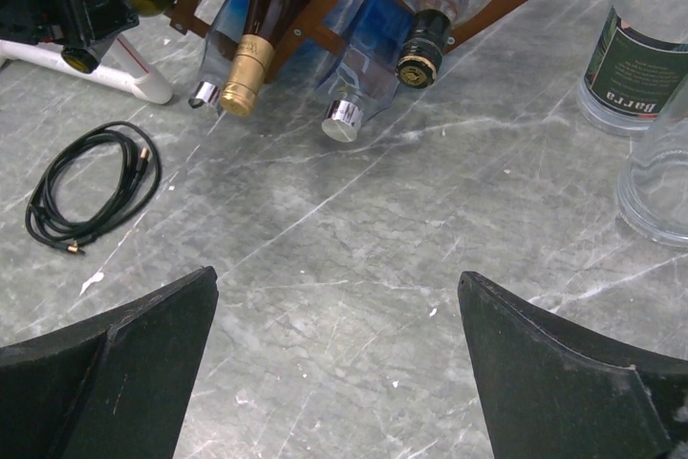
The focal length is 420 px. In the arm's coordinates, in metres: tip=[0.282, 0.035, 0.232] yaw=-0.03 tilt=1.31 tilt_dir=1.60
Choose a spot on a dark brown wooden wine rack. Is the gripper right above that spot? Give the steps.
Dark brown wooden wine rack: at (184, 21)
Where the gripper would land: (405, 361)
Offset right in the image ≈ -0.218 m
Offset up in the image ≈ 0.357 m
Image right, in the arm's axes = (cos(yaw), sin(yaw)) = (cos(-0.03), sin(-0.03)) = (1.000, -0.030)
Image up, in the arm's axes = (-sin(yaw), cos(yaw)) = (0.030, 1.000)
Move = offset right × image right + offset up × image up = -0.218 × (1.000, -0.030) + 0.357 × (0.030, 1.000) = (-0.207, 0.364) m
Goal = tip + move = (0.282, 0.035) + (-0.207, 0.364) = (0.075, 0.399) m
Length of the move = √((-0.207)² + 0.364²) = 0.419 m
Lined up (within 0.02 m)? 0.419 ≥ 0.02, so no
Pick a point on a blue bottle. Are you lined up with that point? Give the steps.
Blue bottle: at (356, 86)
Where the gripper would land: (405, 361)
Offset right in the image ≈ -0.022 m
Offset up in the image ≈ 0.220 m
Image right, in the arm's axes = (cos(yaw), sin(yaw)) = (cos(-0.03), sin(-0.03)) = (1.000, -0.030)
Image up, in the arm's axes = (-sin(yaw), cos(yaw)) = (0.030, 1.000)
Move = offset right × image right + offset up × image up = -0.022 × (1.000, -0.030) + 0.220 × (0.030, 1.000) = (-0.015, 0.221) m
Goal = tip + move = (0.282, 0.035) + (-0.015, 0.221) = (0.267, 0.256) m
Length of the move = √((-0.015)² + 0.221²) = 0.222 m
Lined up (within 0.02 m)? 0.222 ≥ 0.02, so no
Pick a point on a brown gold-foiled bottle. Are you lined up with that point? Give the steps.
Brown gold-foiled bottle: at (252, 61)
Where the gripper would land: (405, 361)
Offset right in the image ≈ -0.101 m
Offset up in the image ≈ 0.224 m
Image right, in the arm's axes = (cos(yaw), sin(yaw)) = (cos(-0.03), sin(-0.03)) = (1.000, -0.030)
Image up, in the arm's axes = (-sin(yaw), cos(yaw)) = (0.030, 1.000)
Move = offset right × image right + offset up × image up = -0.101 × (1.000, -0.030) + 0.224 × (0.030, 1.000) = (-0.094, 0.227) m
Goal = tip + move = (0.282, 0.035) + (-0.094, 0.227) = (0.188, 0.262) m
Length of the move = √((-0.094)² + 0.227²) = 0.246 m
Lined up (within 0.02 m)? 0.246 ≥ 0.02, so no
